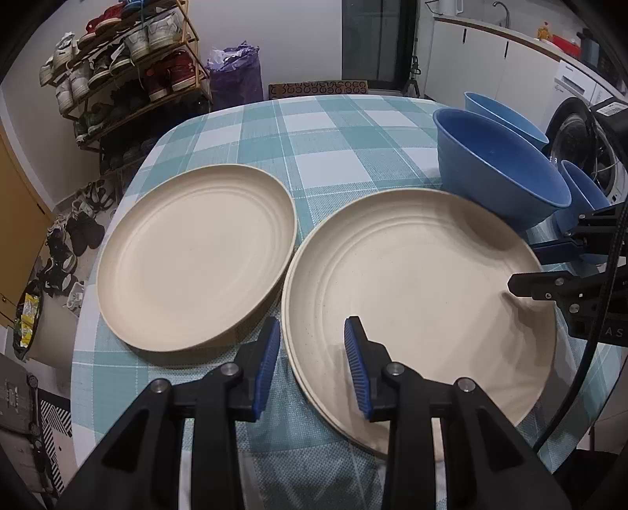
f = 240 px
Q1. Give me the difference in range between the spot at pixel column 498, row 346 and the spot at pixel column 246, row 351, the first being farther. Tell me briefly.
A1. Roughly 3.3 centimeters farther from the camera.

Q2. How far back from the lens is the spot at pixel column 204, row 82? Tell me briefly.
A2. The depth is 73.4 centimeters.

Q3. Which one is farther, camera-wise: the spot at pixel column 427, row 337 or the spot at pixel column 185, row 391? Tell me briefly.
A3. The spot at pixel column 427, row 337 is further.

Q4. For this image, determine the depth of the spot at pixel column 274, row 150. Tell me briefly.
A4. Roughly 29.3 centimeters from the viewpoint.

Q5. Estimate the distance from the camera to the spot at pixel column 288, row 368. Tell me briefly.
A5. It's 14.4 centimeters away.

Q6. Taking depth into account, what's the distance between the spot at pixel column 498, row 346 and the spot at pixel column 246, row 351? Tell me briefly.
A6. That's roughly 16.2 centimeters.

